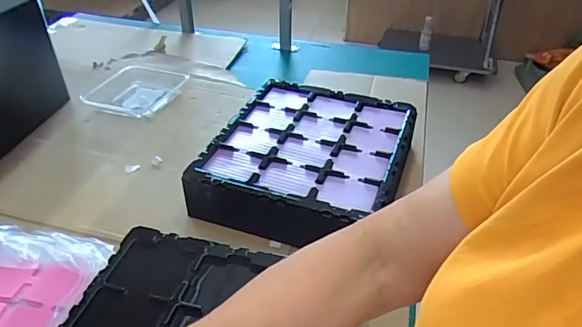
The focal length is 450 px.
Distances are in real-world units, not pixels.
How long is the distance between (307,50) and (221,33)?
297mm

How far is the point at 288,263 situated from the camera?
1.167ft

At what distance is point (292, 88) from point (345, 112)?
0.513 feet

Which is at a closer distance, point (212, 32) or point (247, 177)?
point (247, 177)

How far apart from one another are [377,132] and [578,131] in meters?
0.675

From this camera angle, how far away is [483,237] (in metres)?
0.253

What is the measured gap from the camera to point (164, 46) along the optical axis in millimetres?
1373

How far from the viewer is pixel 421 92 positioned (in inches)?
47.50

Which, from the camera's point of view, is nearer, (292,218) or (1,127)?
(292,218)

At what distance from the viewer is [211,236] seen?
32.46 inches

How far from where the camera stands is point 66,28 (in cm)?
150.3

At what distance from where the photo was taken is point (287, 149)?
0.843m

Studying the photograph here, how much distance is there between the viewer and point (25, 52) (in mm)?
881

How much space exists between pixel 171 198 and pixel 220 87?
422mm

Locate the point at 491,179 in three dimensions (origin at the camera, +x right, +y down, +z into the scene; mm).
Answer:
(122, 10, 275)

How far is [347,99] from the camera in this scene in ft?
3.248

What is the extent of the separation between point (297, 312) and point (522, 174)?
0.581ft

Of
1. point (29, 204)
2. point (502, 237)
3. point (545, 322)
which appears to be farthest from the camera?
point (29, 204)

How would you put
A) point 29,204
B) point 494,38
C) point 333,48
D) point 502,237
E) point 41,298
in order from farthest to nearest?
point 494,38 → point 333,48 → point 29,204 → point 41,298 → point 502,237

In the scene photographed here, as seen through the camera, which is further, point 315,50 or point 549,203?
point 315,50

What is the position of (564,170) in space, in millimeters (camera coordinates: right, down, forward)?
(130, 3, 213)

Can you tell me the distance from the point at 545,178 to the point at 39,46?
3.183 feet

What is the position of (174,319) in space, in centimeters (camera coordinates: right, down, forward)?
(-14.1, 18.9, 55.6)
